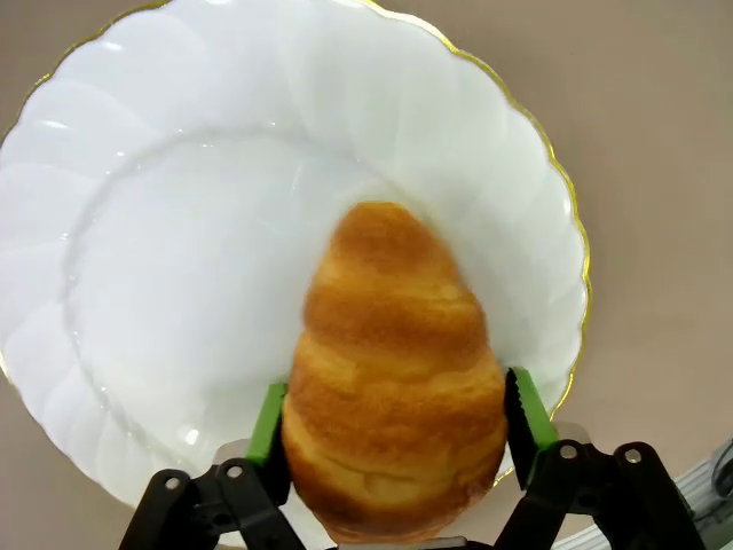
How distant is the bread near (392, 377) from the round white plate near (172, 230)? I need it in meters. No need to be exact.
0.08
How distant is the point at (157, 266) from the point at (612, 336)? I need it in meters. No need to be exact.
0.17
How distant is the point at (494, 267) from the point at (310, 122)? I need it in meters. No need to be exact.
0.07
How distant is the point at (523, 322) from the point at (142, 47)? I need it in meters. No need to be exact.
0.14
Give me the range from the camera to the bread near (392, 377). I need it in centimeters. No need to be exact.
10
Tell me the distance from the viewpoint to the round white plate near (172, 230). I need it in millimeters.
115
